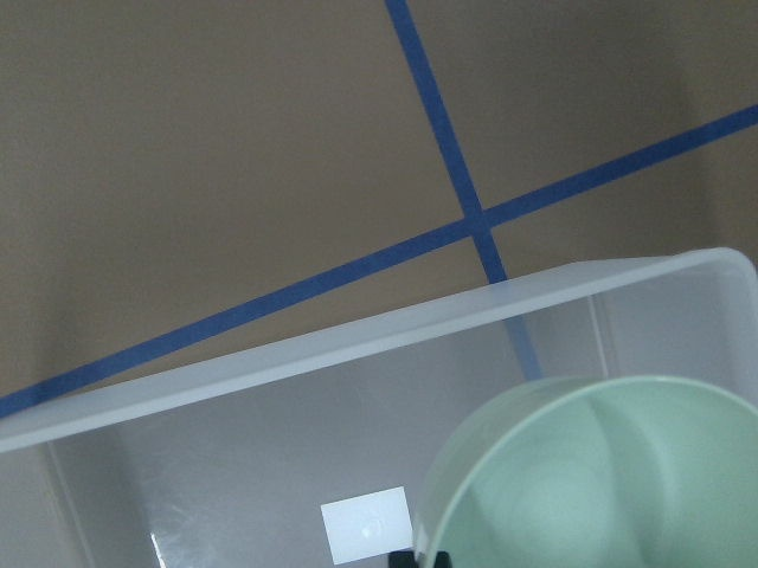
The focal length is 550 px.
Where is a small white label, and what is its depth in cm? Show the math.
Location: (367, 525)
Edge pixels: (327, 535), (409, 516)
Size in the image = √((409 − 327)² + (535 − 516)²) = 84 px
Actual size ≈ 4.5 cm
Distance from the camera = focal length × actual size ÷ size in the image = 550 × 4.5 ÷ 84 = 29.5 cm
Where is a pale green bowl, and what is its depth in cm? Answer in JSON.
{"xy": [630, 472], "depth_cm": 21.1}
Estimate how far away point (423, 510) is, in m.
0.178
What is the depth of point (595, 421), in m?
0.212
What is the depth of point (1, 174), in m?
0.262
